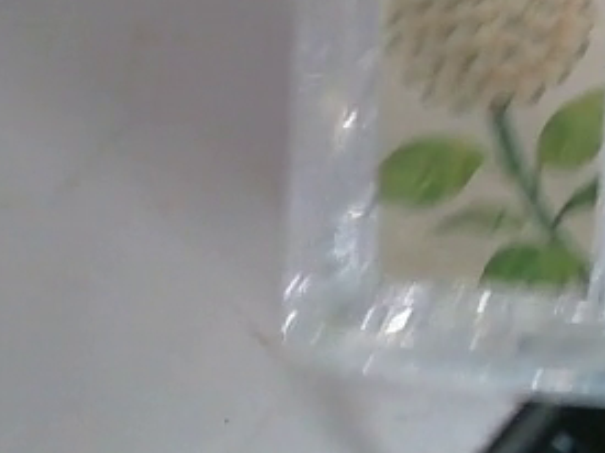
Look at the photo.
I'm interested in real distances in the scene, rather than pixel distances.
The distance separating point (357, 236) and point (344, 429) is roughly 0.308m.
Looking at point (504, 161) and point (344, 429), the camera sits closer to point (504, 161).
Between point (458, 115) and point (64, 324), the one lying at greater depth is point (64, 324).
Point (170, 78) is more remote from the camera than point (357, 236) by 0.271m.
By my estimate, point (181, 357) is 0.363m from the camera.
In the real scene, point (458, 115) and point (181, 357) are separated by 0.276m, point to point.
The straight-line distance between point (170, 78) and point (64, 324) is 0.116m.
